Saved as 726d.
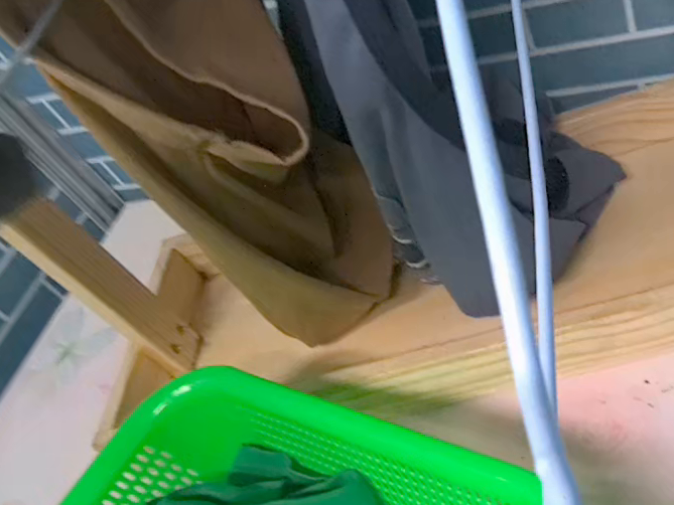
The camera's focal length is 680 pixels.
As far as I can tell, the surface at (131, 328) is 676 mm from the camera.
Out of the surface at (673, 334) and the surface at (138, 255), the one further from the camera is the surface at (138, 255).
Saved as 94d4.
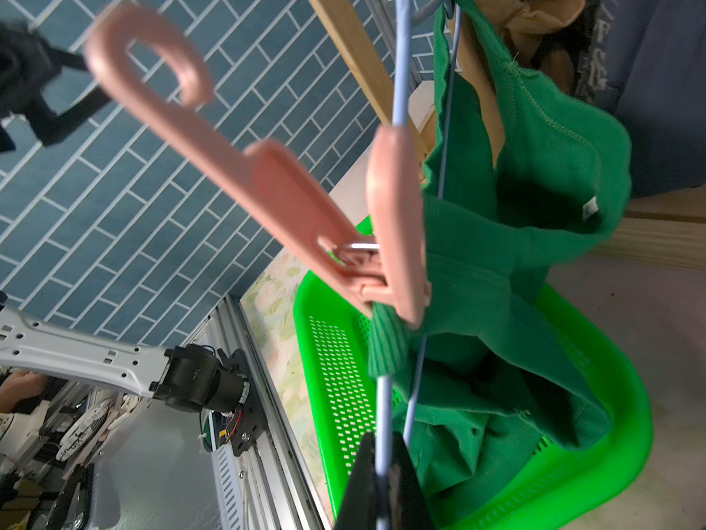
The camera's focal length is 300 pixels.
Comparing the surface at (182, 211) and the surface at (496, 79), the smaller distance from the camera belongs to the surface at (496, 79).
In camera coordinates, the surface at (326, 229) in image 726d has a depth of 595 mm.
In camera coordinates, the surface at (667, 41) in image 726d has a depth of 578 mm.
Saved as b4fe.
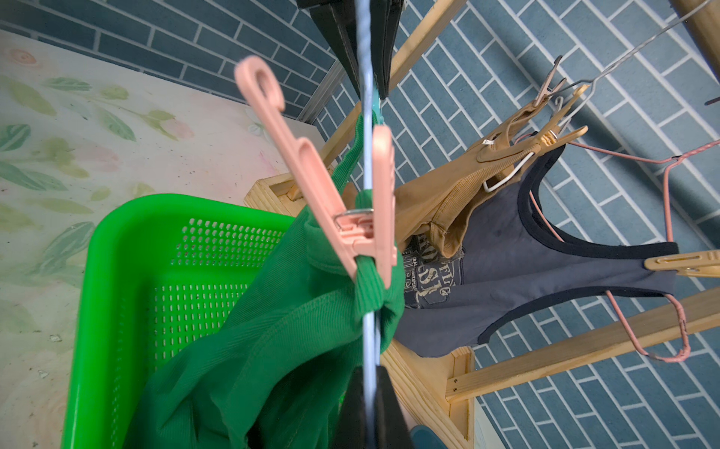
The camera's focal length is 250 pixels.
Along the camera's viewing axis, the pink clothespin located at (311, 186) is 67 mm out.
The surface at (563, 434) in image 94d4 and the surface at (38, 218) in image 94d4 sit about 839 mm from each other.
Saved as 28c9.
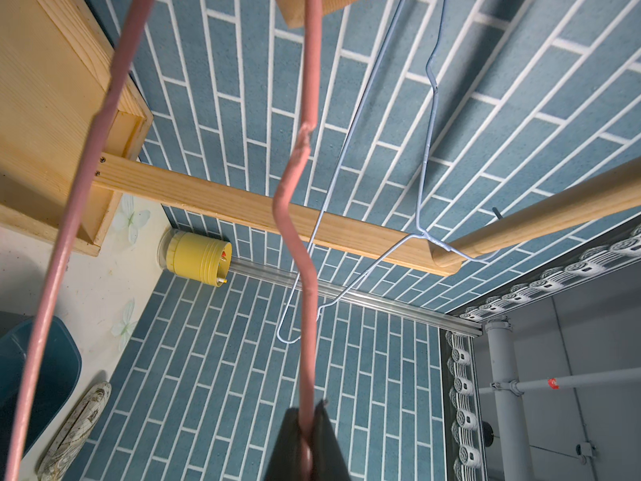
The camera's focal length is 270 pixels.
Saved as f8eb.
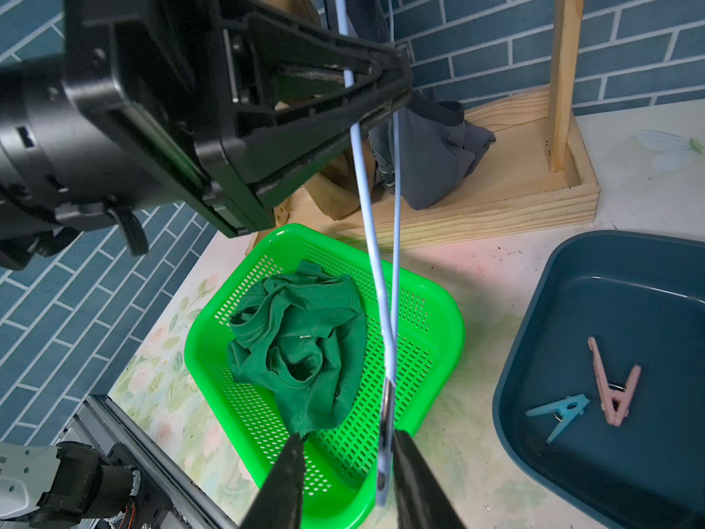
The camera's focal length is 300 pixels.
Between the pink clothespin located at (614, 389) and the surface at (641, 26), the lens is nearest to the pink clothespin located at (614, 389).
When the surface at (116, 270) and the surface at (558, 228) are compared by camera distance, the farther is the surface at (116, 270).
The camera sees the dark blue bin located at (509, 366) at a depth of 281 mm.
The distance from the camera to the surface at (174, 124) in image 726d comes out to 460 mm.
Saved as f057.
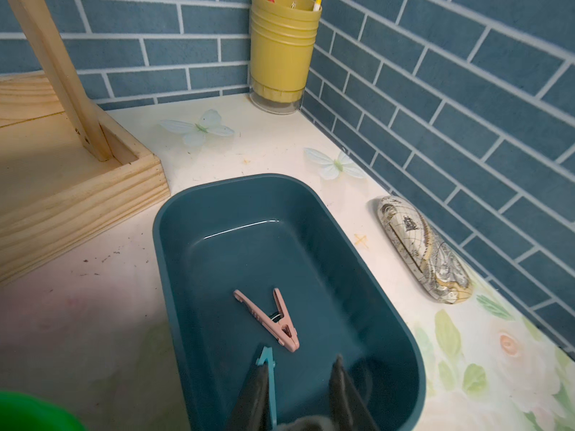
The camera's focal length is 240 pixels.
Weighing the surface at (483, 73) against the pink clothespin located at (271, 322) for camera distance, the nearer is the pink clothespin located at (271, 322).
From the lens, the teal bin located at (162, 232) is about 214 mm away.
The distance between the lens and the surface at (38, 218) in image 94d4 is 588 mm.
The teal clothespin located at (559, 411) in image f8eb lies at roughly 296 mm from the camera.
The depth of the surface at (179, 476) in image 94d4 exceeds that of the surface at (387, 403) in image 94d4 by 483 mm.
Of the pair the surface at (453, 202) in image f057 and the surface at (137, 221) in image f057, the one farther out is the surface at (453, 202) in image f057.
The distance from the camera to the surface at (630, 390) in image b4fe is 490 mm.
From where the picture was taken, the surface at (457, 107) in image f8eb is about 576 mm away.
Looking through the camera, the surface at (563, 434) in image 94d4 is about 197 mm away.
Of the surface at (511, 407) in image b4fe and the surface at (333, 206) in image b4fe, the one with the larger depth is the surface at (511, 407) in image b4fe.
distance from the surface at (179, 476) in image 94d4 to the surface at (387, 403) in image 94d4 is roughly 670 mm
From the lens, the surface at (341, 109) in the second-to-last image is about 109 mm away.
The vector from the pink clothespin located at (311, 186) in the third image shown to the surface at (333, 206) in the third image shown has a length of 10 mm.
